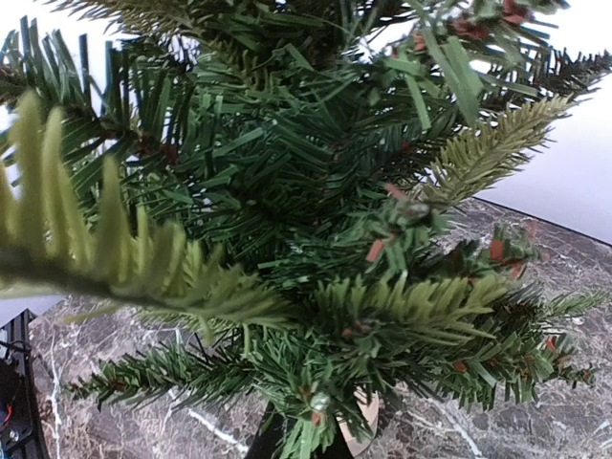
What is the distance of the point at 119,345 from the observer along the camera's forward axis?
0.382 m

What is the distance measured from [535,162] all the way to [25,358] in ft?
2.838

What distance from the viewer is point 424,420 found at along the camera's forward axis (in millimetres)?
243

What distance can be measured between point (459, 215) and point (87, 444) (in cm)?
58.9

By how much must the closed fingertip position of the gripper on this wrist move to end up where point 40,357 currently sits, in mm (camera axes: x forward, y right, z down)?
(285, -404, 148)

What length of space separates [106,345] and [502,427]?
0.479 metres

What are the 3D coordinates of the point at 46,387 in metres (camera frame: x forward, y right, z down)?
(0.330, -0.353, 0.222)

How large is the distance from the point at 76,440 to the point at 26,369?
0.193m

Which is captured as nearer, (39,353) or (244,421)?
(244,421)

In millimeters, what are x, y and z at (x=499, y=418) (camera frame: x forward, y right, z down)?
(221, 182, 169)

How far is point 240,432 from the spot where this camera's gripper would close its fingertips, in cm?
23.1

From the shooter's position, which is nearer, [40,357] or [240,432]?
[240,432]

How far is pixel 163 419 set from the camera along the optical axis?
0.944 ft

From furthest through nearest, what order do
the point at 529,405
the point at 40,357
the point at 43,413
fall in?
the point at 40,357, the point at 43,413, the point at 529,405

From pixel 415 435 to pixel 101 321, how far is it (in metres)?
0.449

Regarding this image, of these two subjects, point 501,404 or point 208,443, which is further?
point 208,443

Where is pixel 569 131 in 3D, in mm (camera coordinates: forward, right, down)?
(336, 384, -139)

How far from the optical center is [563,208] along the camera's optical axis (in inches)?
15.66

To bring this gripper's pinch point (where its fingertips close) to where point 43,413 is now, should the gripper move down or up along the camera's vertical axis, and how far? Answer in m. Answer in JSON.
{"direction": "down", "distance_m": 0.190}

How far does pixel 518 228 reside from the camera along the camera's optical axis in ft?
1.340

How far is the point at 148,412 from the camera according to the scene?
296 millimetres

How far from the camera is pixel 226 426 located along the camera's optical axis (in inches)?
10.83

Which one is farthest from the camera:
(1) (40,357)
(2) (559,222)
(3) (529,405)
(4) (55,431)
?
(2) (559,222)

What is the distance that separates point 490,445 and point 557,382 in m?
0.098

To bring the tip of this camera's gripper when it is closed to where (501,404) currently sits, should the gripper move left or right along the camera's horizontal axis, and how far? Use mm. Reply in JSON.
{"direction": "right", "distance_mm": 187}

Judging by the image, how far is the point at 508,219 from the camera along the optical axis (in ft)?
1.418

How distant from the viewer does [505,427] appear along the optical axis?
21.2 centimetres
